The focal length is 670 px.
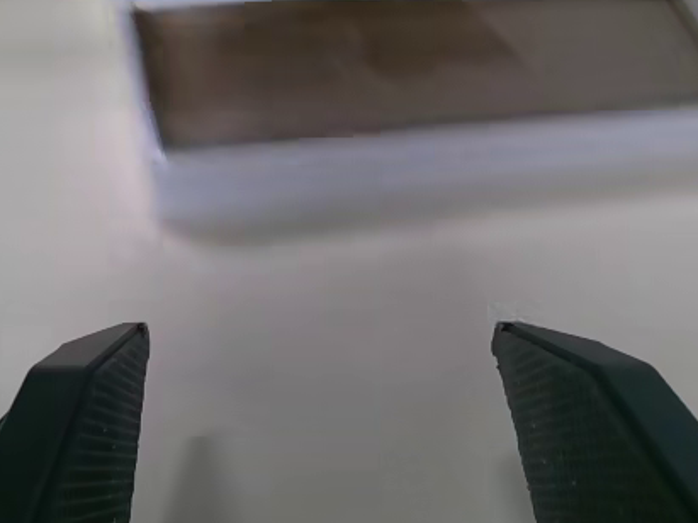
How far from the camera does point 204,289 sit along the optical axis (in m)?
0.143

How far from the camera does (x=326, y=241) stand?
0.155 m

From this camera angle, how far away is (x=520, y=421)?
0.321 feet

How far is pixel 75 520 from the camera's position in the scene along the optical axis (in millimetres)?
62

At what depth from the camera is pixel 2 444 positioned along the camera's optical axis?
0.060m

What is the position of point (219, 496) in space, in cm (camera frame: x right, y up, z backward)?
(-2.3, -4.3, -11.8)

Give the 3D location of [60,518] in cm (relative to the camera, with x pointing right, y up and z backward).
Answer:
(-2.7, -2.4, -5.8)

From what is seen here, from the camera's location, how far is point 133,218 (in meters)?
0.149

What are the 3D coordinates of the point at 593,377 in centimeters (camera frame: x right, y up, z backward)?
(2.7, -1.3, -7.8)

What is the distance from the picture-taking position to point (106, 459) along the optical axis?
7.3cm

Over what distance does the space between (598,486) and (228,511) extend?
0.068 metres

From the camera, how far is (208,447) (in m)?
0.123

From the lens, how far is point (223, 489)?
119 millimetres
